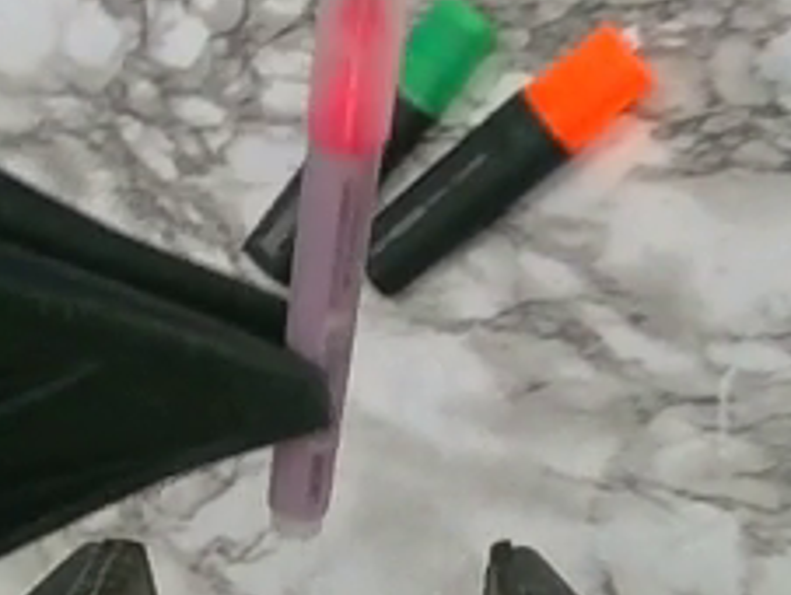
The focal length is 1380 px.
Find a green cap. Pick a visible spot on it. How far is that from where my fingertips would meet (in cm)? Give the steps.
Where the fingertips would meet: at (313, 582), depth ≈ 14.9 cm
Green cap: at (453, 33), depth ≈ 43.2 cm
Forward = object depth − fingertip depth = 43.2 − 14.9 = 28.3 cm
Right of the fingertips ≈ 3.3 cm
Down from the fingertips ≈ -13.6 cm
Straight-line distance = √(forward² + right² + down²) = √(28.3² + 3.3² + (-13.6)²) = 31.6 cm
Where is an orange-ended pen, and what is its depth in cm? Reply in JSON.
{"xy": [603, 78], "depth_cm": 40.4}
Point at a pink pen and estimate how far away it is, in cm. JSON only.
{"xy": [299, 481], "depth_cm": 23.9}
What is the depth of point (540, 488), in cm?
39.9
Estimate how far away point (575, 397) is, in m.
0.401
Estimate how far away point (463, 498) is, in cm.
41.0
